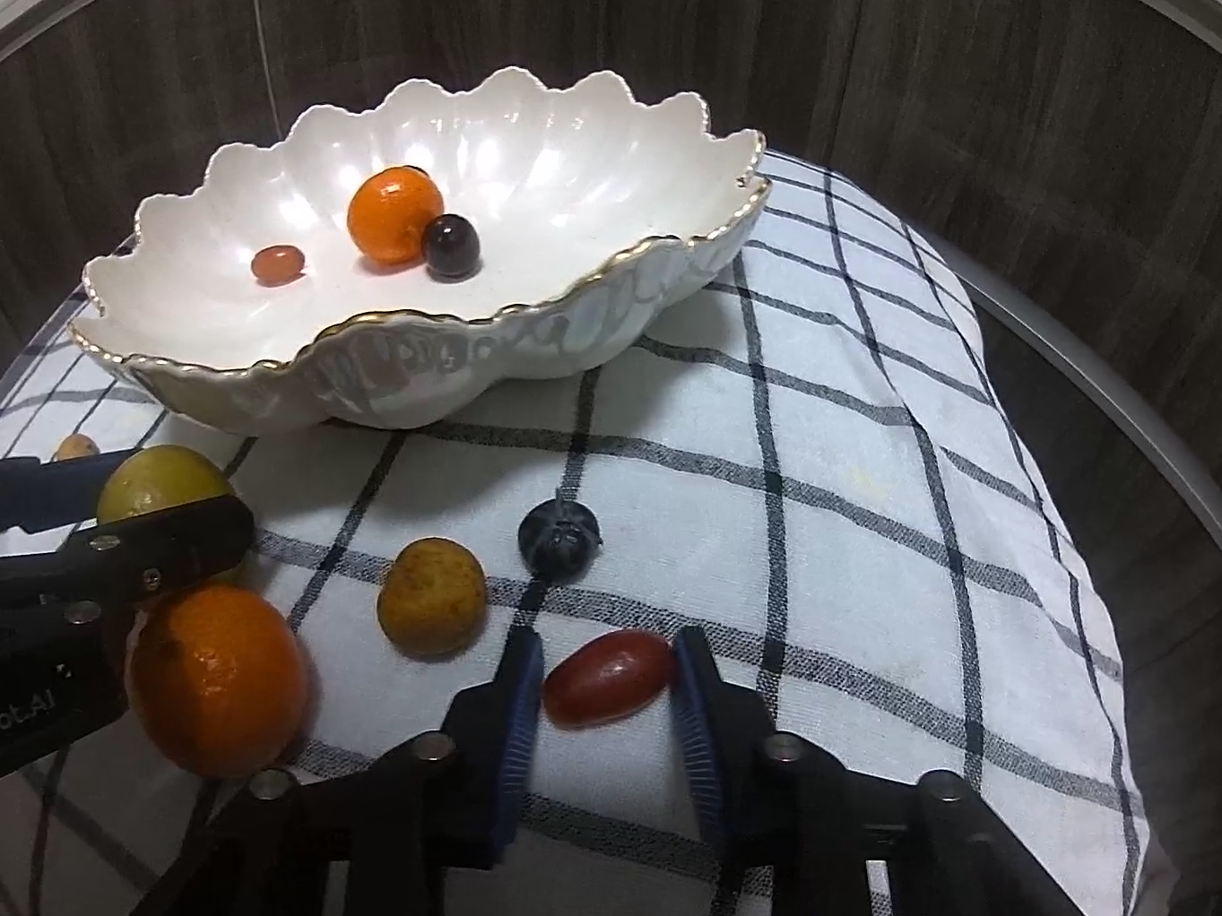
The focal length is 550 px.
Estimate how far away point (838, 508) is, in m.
0.15
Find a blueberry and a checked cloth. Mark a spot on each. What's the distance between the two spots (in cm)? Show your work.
Blueberry: pixel (559, 538), depth ≈ 13.6 cm
Checked cloth: pixel (868, 505), depth ≈ 15.4 cm
Difference across the image ≈ 9.1 cm
Depth difference = 15.4 - 13.6 = 1.8 cm
Total distance = √(difference across the image² + depth difference²) = √(9.1² + 1.8²) = 9.3 cm
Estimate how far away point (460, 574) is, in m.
0.12
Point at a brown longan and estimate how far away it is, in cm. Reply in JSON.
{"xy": [430, 596], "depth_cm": 11.5}
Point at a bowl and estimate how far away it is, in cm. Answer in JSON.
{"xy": [509, 361], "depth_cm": 13.1}
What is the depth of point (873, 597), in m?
0.14
